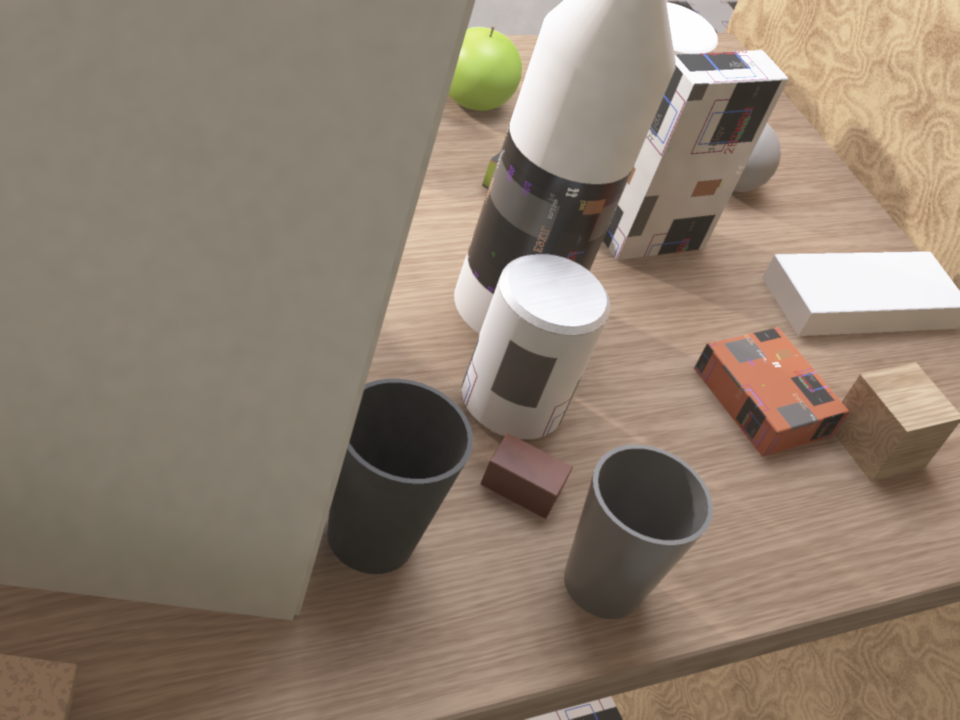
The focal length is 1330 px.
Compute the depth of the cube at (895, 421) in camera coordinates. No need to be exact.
931 mm
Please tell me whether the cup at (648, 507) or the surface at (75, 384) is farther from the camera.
the cup at (648, 507)
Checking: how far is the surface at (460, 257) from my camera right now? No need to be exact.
1019 mm
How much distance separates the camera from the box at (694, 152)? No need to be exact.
1006 mm
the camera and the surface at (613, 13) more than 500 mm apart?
yes
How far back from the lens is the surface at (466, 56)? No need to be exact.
1116 mm
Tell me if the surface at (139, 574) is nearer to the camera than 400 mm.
no
